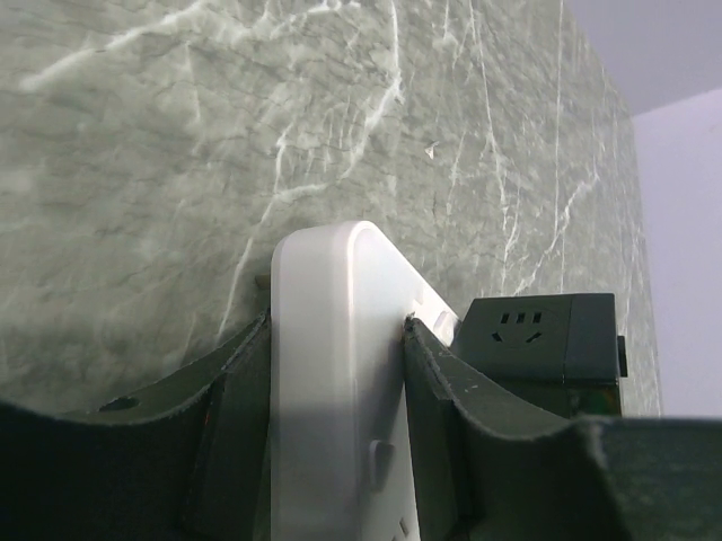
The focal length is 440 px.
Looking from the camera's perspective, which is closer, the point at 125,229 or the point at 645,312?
the point at 125,229

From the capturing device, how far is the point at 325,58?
20.5 centimetres

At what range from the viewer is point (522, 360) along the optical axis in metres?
0.164

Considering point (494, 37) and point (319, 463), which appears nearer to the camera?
point (319, 463)

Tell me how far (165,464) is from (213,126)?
12.8 centimetres

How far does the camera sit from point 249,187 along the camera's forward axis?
0.167 m

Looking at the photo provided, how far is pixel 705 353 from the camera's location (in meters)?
0.645

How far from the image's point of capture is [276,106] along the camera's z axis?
181 millimetres

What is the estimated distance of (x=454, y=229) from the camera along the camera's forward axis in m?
0.271

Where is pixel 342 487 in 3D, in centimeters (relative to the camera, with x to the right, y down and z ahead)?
(-0.5, 5.7, 11.7)

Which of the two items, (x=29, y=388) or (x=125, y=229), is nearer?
(x=29, y=388)

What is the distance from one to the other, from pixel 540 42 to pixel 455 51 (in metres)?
0.194

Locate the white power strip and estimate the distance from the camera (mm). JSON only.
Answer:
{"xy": [329, 372], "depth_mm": 120}

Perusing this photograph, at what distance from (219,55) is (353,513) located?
161 millimetres

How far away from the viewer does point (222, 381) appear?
89mm

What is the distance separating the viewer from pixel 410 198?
0.790ft

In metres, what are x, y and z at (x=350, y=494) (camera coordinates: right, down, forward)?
(-0.002, 0.059, 0.117)

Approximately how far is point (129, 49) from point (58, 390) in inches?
4.16
